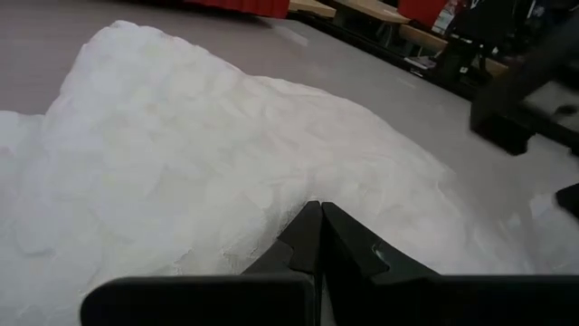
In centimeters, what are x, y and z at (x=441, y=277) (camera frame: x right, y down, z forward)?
(1.8, 1.4, 3.6)

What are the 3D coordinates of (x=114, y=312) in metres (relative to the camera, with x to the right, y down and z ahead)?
(-0.022, 0.019, 0.037)

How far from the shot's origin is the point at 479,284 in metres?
0.035

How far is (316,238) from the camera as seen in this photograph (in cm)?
7.5

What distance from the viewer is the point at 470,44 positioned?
0.534 m

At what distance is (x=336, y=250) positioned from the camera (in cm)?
8.0

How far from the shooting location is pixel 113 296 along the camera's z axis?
0.036 m

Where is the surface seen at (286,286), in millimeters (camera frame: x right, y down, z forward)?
(-1, 14, 35)

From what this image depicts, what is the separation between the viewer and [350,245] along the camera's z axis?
0.071 meters

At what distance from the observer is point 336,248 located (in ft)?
0.259

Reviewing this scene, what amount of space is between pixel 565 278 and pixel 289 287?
0.034 metres

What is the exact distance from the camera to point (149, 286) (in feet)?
0.116

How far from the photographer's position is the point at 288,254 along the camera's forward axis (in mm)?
67
